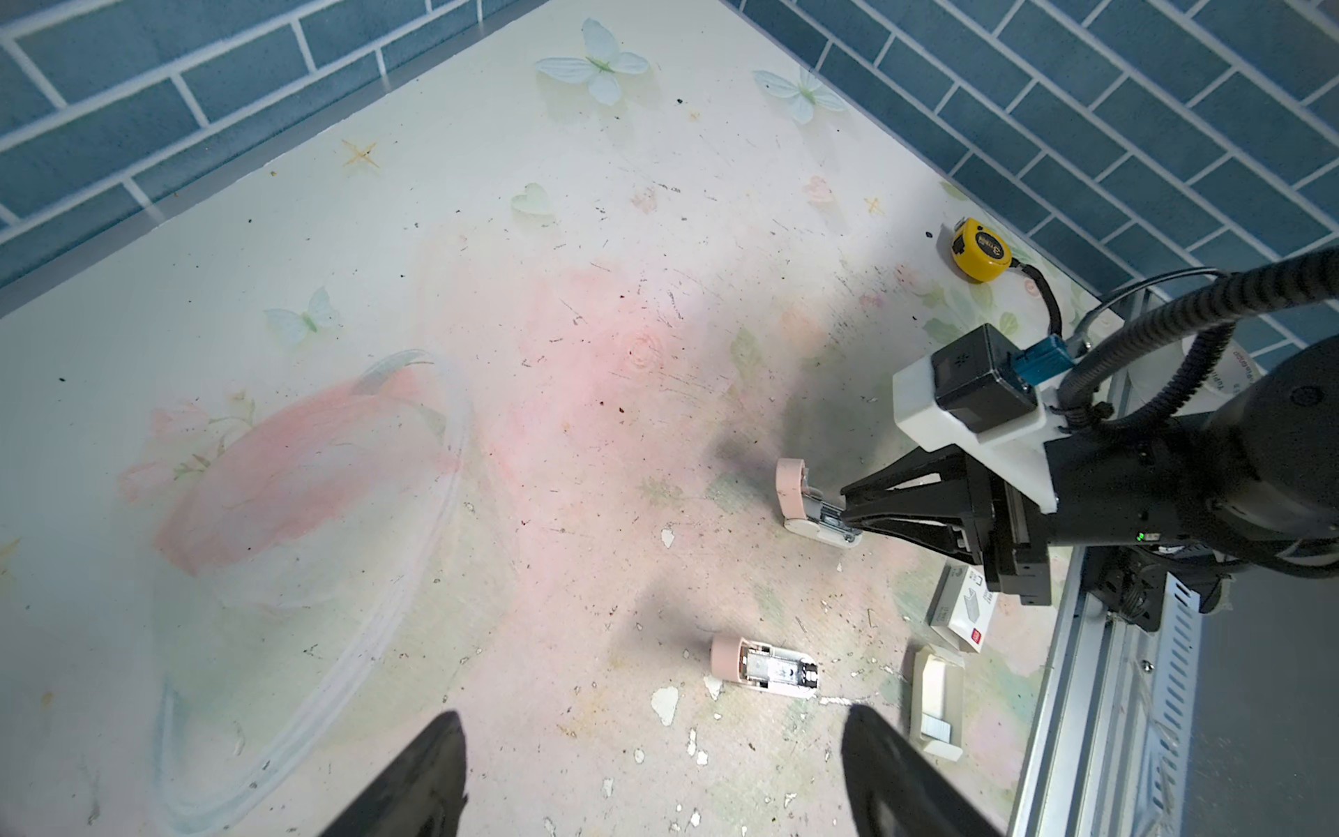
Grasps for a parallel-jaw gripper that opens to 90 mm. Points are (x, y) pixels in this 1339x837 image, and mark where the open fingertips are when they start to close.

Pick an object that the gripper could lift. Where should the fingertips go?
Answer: [[756, 708], [762, 626]]

